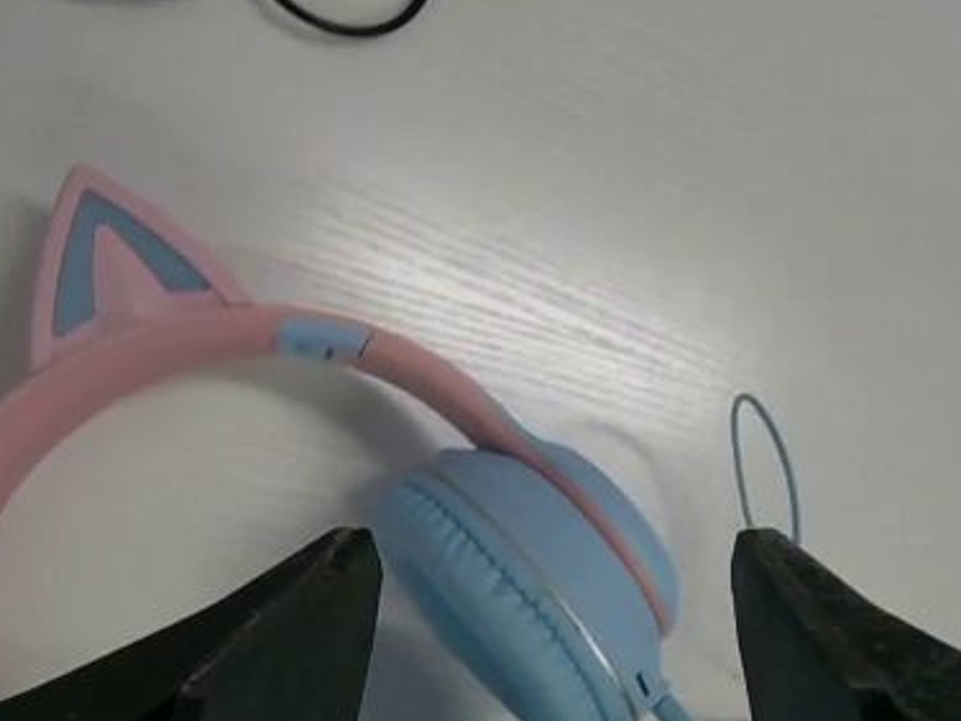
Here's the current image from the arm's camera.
Q1. Along the horizontal axis, does the pink headband at column 136, row 308 sit right of the gripper?
A1. nope

Q2. Pretend the robot grabs the pink headband at column 136, row 308 and brings it to the headphones at column 527, row 561. Does the gripper carry it left or right in the frame?
A2. right

Q3. Picture-wise, does getting the headphones at column 527, row 561 to the pink headband at column 136, row 308 require moving it down or up?
A3. up

